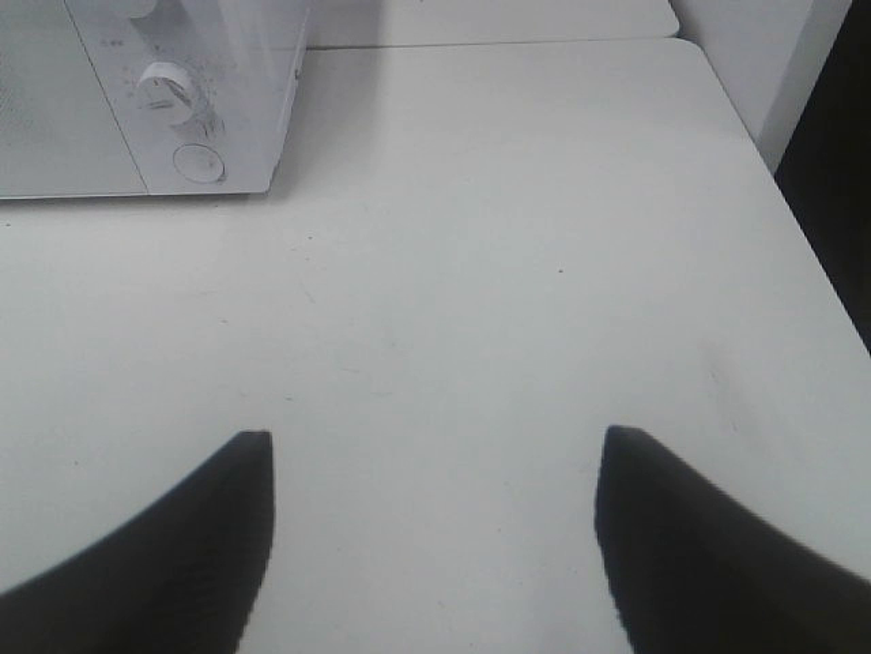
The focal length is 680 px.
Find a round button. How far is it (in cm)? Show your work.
Location: (198, 162)
Endpoints: (174, 164), (222, 164)
Span in pixels = 222 - 174 = 48 px
Physical span ≈ 3.4 cm
Depth = focal length · physical span / span in pixels = 680 · 3.4 / 48 = 48.2 cm
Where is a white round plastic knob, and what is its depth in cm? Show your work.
Location: (170, 96)
Endpoints: (141, 108), (194, 78)
Span in pixels = √((194 - 141)² + (108 - 78)²) = 61 px
Physical span ≈ 4.0 cm
Depth = focal length · physical span / span in pixels = 680 · 4.0 / 61 = 44.6 cm
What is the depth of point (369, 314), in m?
0.462
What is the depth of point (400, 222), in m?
0.522
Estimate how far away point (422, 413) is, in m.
0.410
